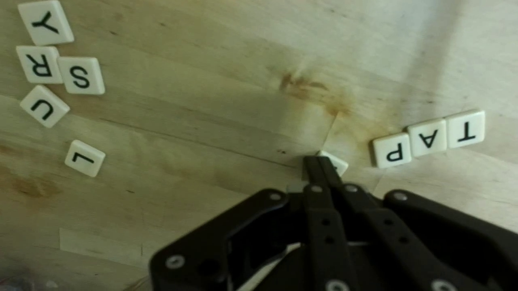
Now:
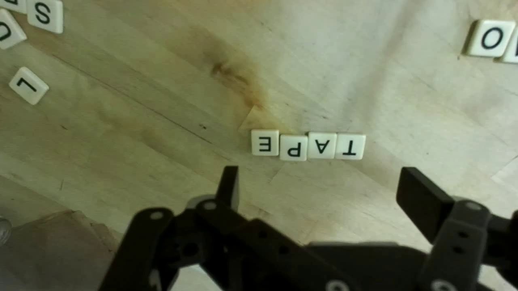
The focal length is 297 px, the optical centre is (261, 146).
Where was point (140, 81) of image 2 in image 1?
[201, 121]
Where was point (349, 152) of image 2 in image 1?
[467, 137]
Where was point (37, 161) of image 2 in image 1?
[112, 232]
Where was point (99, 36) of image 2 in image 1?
[145, 83]
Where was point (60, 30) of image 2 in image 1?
[102, 91]
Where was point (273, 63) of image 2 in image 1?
[354, 55]
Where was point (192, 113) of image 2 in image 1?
[267, 140]
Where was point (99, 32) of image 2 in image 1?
[144, 79]
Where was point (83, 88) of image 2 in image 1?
[141, 145]
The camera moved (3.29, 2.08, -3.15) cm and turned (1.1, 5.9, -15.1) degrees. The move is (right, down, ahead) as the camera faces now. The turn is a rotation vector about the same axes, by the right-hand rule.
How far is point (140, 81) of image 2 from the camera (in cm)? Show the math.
Same point in image 1: (201, 121)
Lens distortion: small
Corrected for the turn = (201, 121) rotated by (-1.1, -5.9, 15.1) degrees = (177, 107)
Parallax in x = 177 - 140 = 37 px
Pixels from centre = 177 - 261 = -84 px
Depth = (focal length * move right - pixels from centre * move ahead) / parallax = (297 * 3.29 - (-84) * (-3.15)) / 37 = (977.13 - 264.6) / 37 = 712.53 / 37 = 19.3 cm
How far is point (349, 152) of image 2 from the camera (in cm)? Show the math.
Same point in image 1: (467, 137)
Lens distortion: small
Corrected for the turn = (467, 137) rotated by (-1.1, -5.9, 15.1) degrees = (420, 190)
Parallax in x = 420 - 349 = 71 px
Pixels from centre = 420 - 261 = 159 px
Depth = (focal length * move right - pixels from centre * move ahead) / parallax = (297 * 3.29 - 159 * (-3.15)) / 71 = (977.13 - (-500.85)) / 71 = 1477.98 / 71 = 20.8 cm
